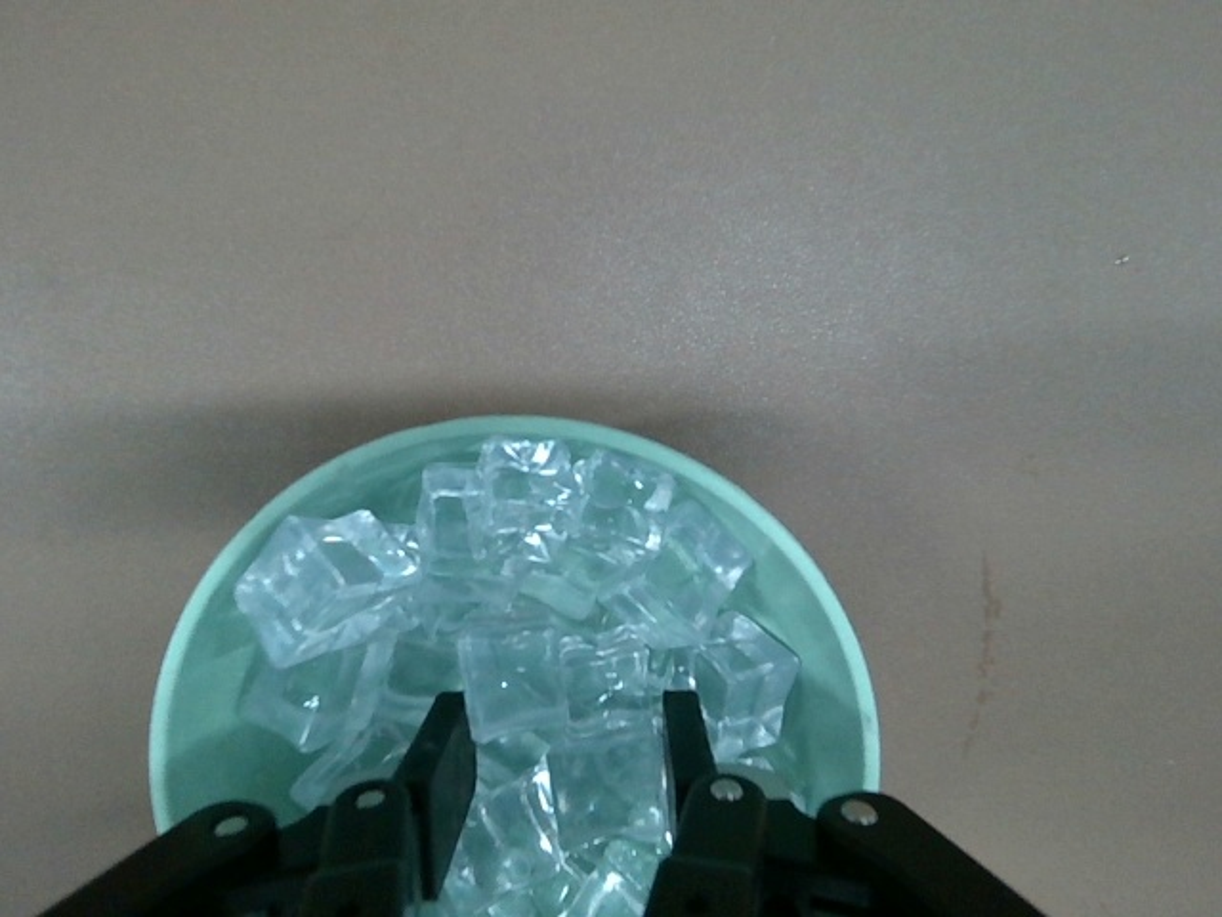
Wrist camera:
<question>I need the 3D location of the ice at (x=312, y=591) in the camera's coordinate frame (x forward, y right, z up). What is it in millimetres?</question>
<answer>(142, -59, -25)</answer>
